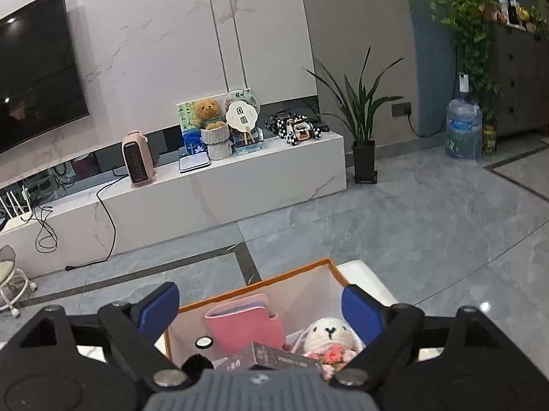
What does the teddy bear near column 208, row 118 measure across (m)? Around 0.135 m.
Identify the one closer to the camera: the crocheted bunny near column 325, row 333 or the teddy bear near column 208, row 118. The crocheted bunny.
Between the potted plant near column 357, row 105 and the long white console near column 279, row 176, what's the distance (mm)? Around 581 mm.
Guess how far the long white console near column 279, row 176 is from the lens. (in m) Around 1.515 m.
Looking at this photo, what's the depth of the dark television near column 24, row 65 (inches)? Around 41.4 in.
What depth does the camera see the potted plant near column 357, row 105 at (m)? Around 1.532 m.
